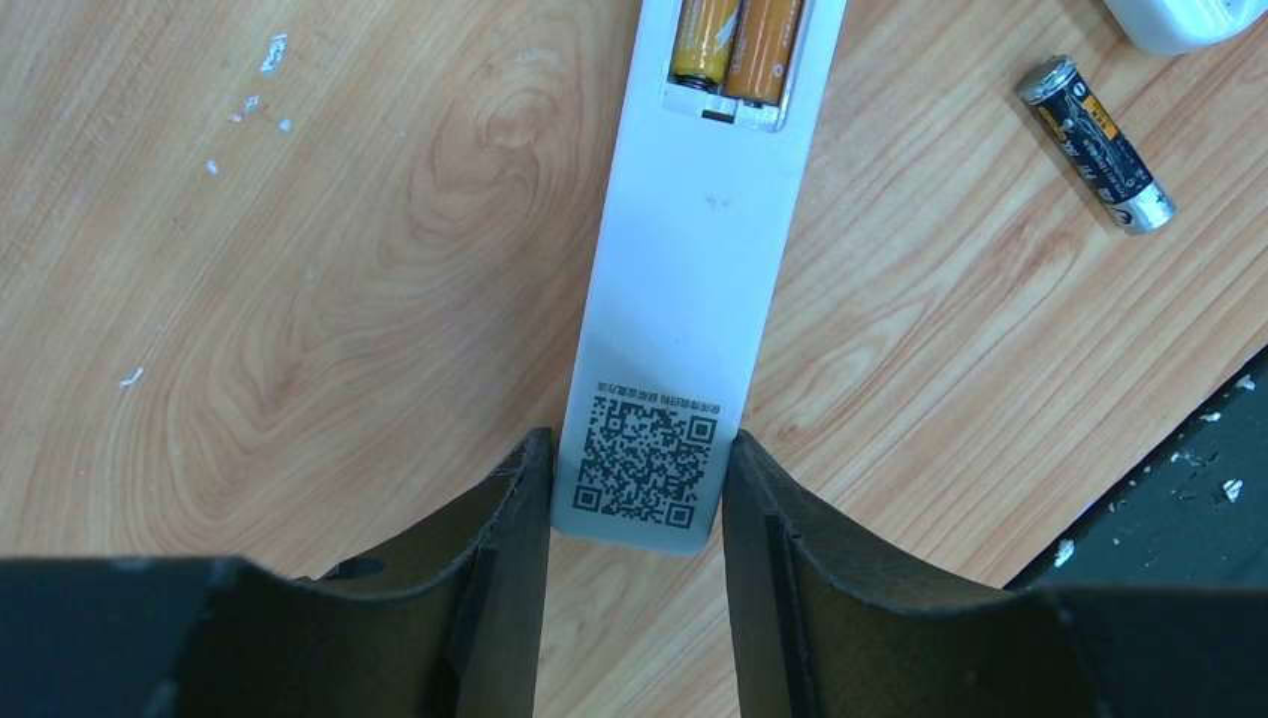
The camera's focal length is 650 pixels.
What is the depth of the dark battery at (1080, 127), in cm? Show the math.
Actual span ≈ 4.3 cm
Edges: (1037, 66), (1152, 230)
Apparent span = sqrt((1152 - 1037)^2 + (230 - 66)^2) = 200 px
Distance from the camera = focal length * actual span / apparent span = 650 * 4.3 / 200 = 14.0 cm
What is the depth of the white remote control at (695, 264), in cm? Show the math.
Actual span ≈ 3.4 cm
Edges: (598, 242), (775, 283)
Apparent span = sqrt((775 - 598)^2 + (283 - 242)^2) = 182 px
Distance from the camera = focal length * actual span / apparent span = 650 * 3.4 / 182 = 12.1 cm
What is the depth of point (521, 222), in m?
0.14
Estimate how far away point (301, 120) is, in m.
0.13
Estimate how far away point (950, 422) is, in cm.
15.5
